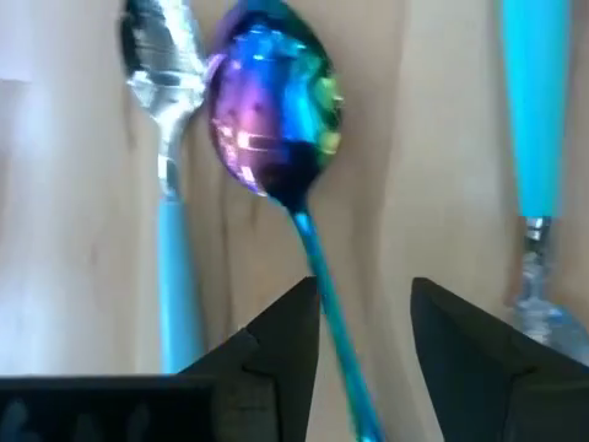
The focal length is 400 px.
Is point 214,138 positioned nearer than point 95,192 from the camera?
Yes

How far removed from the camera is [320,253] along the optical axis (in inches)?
5.33

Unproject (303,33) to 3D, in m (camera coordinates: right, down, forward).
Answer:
(0.003, -0.056, 0.120)

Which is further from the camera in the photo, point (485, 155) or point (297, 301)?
point (485, 155)

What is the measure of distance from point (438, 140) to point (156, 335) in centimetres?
12.8

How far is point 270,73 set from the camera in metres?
0.119

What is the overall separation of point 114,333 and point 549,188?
0.166 m

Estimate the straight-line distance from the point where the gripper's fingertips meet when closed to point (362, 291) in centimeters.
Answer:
3.3

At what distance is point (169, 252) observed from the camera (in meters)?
0.147

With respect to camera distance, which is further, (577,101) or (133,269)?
(133,269)

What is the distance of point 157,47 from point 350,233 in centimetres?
9.1

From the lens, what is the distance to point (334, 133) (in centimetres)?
12.4

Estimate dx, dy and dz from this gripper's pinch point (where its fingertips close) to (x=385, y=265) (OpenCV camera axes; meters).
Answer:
(0.012, -0.005, 0.029)

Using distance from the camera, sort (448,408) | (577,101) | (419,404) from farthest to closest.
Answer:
1. (419,404)
2. (577,101)
3. (448,408)

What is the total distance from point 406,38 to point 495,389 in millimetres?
108

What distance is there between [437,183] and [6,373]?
191mm

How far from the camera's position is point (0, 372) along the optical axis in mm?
177

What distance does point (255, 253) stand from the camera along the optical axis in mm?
147

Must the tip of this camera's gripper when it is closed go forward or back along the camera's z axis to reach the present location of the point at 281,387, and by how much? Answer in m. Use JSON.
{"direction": "back", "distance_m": 0.047}

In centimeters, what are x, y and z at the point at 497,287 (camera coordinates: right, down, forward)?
(6.9, 2.3, 13.0)

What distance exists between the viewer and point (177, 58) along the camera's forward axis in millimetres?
138

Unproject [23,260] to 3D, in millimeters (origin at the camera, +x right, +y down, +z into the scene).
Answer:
(-108, 16, 168)

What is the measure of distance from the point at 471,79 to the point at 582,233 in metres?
0.062

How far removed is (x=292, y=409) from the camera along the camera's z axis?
2.72 inches

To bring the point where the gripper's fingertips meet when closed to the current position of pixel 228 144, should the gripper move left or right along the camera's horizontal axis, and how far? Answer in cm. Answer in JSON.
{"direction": "left", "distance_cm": 4.0}

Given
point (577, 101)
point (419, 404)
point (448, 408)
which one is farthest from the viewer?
point (419, 404)

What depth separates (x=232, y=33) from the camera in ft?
0.404
